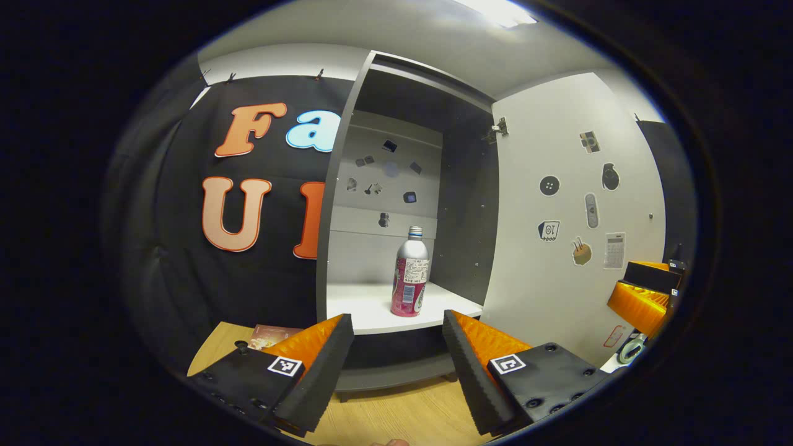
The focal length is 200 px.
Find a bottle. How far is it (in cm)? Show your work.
Pixel: (411, 270)
Endpoints: (394, 269), (427, 273)
Apparent size = √((427 - 394)² + (273 - 269)²) = 33 px
Actual size ≈ 6.2 cm
Distance = focal length · actual size / apparent size = 200 · 6.2 / 33 = 37.6 cm
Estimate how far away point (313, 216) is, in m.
0.636
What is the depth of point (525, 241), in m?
0.317
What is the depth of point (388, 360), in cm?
40.9
